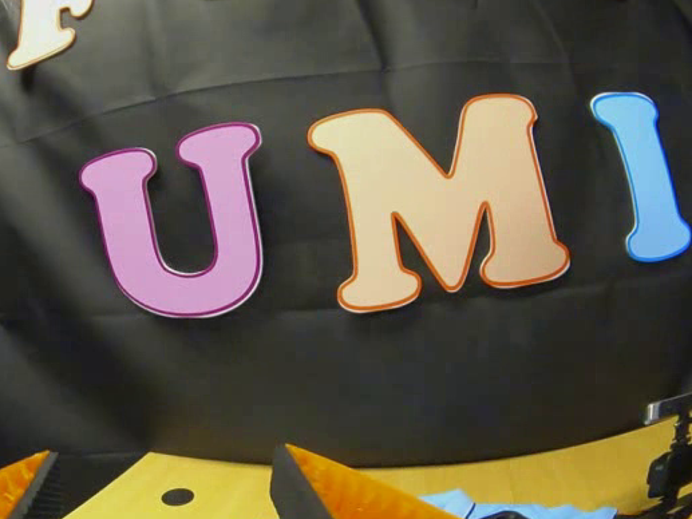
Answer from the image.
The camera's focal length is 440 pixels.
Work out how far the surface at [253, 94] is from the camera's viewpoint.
About 56.3 centimetres
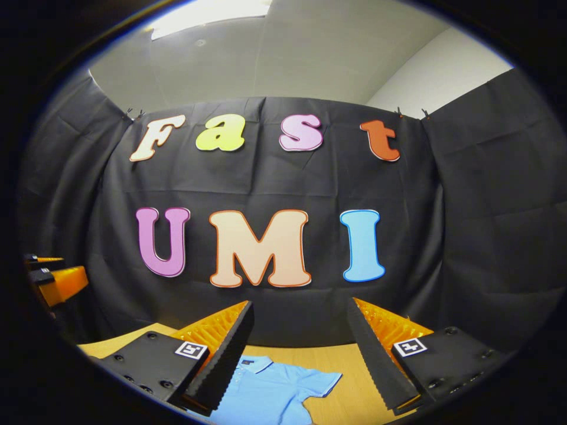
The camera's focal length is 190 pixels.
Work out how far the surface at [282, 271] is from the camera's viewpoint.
About 61.7 centimetres
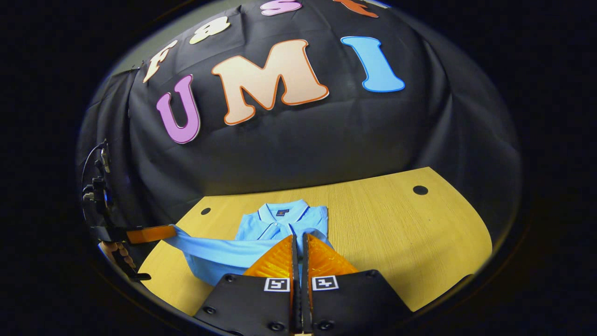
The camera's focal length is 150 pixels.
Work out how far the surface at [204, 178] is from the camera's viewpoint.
About 57.3 centimetres
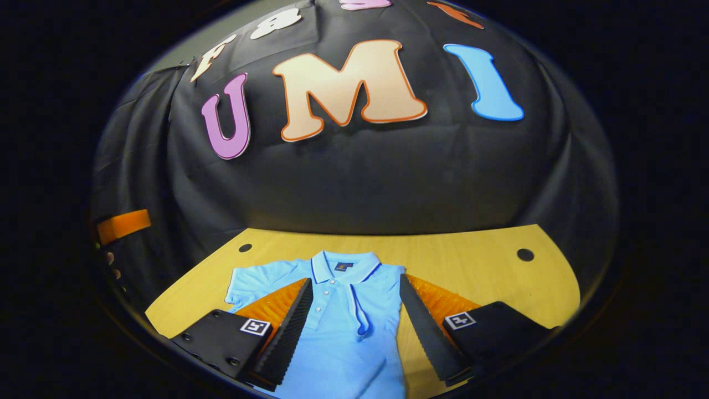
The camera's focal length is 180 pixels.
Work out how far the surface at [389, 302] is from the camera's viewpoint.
About 27.3 centimetres
